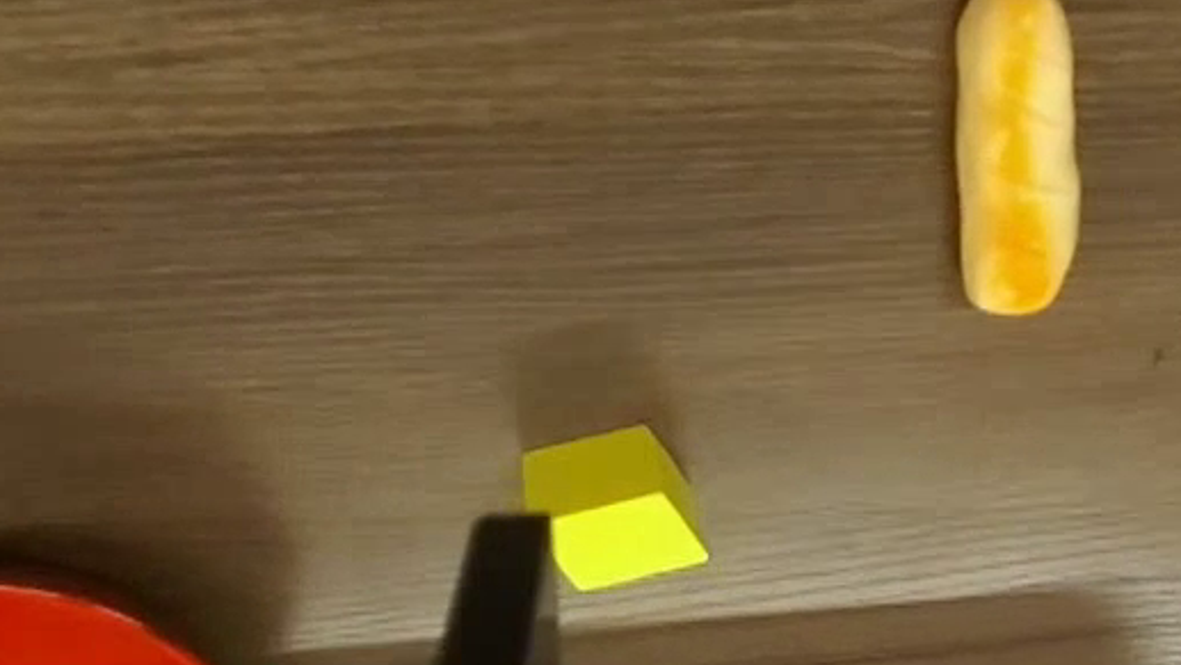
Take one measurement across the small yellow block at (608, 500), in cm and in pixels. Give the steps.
True size ≈ 4.6 cm
Endpoints: (593, 437), (629, 581)
Size in the image = √((629 − 593)² + (581 − 437)²) = 148 px
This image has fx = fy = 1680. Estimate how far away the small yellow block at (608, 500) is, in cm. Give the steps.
Distance from the camera = focal length × true size ÷ size in the image = 1680 × 4.6 ÷ 148 = 52.2 cm
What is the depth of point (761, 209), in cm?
48.6
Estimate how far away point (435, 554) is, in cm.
52.8
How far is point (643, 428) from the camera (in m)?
0.514
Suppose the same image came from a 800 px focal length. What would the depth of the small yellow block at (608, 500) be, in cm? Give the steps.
Distance from the camera = focal length × true size ÷ size in the image = 800 × 4.6 ÷ 148 = 24.9 cm
